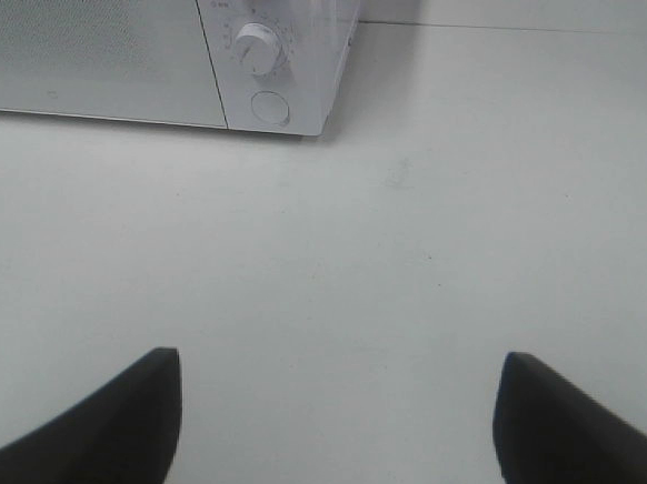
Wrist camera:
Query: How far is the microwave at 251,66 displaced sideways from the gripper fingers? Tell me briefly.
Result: Approximately 6.6 centimeters left.
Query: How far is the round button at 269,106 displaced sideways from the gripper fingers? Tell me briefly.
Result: Approximately 5.7 centimeters left.
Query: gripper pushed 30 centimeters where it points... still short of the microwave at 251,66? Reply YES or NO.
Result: YES
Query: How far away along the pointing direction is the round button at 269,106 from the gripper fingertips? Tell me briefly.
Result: It's 41.3 centimeters.
